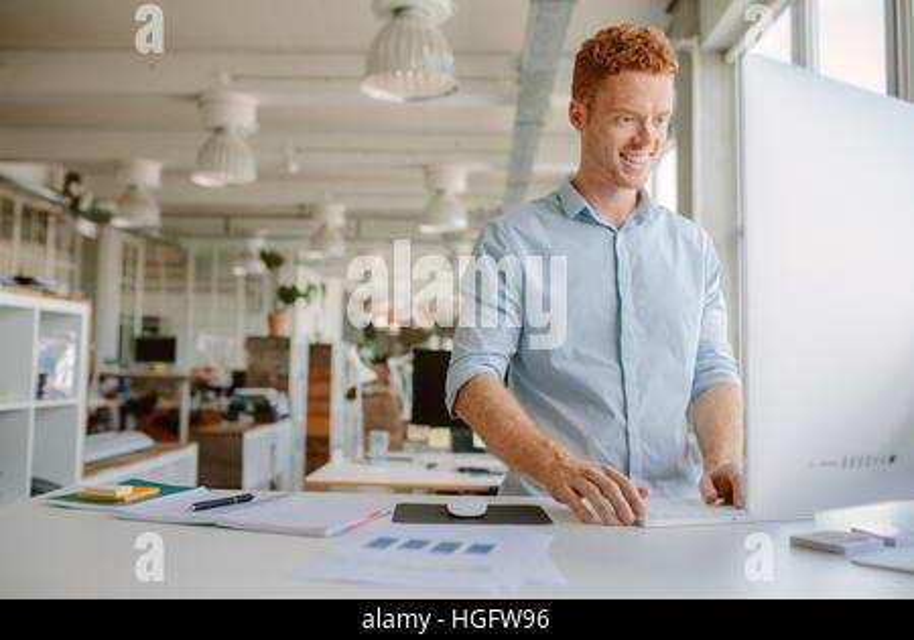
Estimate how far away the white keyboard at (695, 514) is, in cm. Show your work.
Edges: (644, 512), (746, 512)
Physical size across the line of sight ≈ 16.5 cm
Apparent size = 746 − 644 = 102 px
Focal length ≈ 710 px
Depth = focal length × physical size / apparent size = 710 × 16.5 / 102 = 114.9 cm
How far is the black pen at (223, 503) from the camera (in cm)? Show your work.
Edges: (191, 507), (255, 496)
Physical size across the line of sight ≈ 11.0 cm
Apparent size = √((255 − 191)² + (507 − 496)²) = 65 px
Depth = focal length × physical size / apparent size = 710 × 11.0 / 65 = 120.2 cm
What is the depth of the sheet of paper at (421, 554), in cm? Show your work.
Edges: (308, 569), (559, 569)
Physical size across the line of sight ≈ 30.4 cm
Apparent size = 559 − 308 = 251 px
Depth = focal length × physical size / apparent size = 710 × 30.4 / 251 = 86.0 cm
